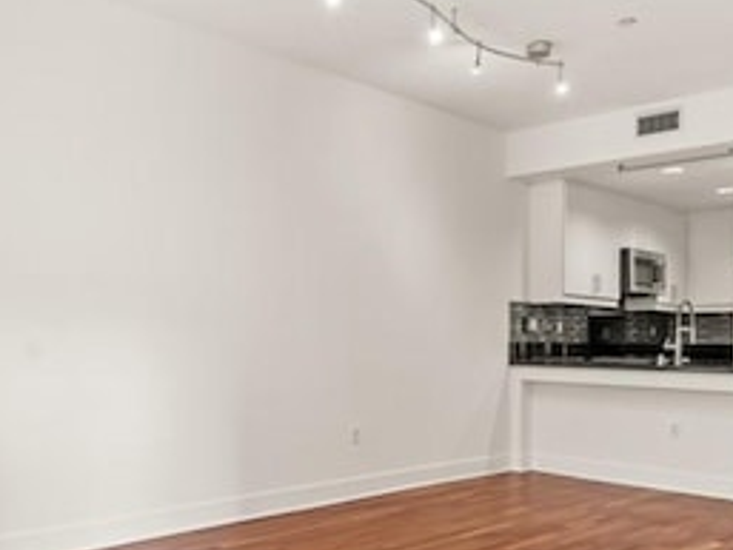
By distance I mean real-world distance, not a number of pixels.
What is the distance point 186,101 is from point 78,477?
2138 millimetres

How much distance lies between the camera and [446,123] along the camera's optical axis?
632cm

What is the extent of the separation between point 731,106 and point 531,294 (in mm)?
2124

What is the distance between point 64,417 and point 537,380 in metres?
4.22

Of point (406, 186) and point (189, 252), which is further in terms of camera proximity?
point (406, 186)

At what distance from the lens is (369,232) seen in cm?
560

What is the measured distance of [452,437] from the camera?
6.20 meters

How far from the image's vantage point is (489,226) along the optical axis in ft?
22.1

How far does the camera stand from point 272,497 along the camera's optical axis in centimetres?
476

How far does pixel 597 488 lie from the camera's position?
6043 millimetres

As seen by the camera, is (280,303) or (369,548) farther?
(280,303)

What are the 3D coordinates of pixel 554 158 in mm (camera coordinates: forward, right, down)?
(6663, 1443, -899)

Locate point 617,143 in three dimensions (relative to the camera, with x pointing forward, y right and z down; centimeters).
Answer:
(630, 181, -94)

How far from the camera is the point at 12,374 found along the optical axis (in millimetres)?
3585

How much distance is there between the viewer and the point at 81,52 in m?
3.98

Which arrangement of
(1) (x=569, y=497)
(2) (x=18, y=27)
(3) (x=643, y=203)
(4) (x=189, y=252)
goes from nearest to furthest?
1. (2) (x=18, y=27)
2. (4) (x=189, y=252)
3. (1) (x=569, y=497)
4. (3) (x=643, y=203)

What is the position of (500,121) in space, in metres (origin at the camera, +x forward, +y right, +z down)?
(6.61, 1.01, -1.19)

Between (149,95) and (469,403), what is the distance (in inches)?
138

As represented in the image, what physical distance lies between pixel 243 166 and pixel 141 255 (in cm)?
92

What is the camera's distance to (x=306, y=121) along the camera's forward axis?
5190 millimetres

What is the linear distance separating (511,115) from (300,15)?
2537 millimetres

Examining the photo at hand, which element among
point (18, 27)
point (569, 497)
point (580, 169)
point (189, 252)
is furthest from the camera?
point (580, 169)

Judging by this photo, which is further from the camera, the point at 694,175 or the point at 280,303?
the point at 694,175
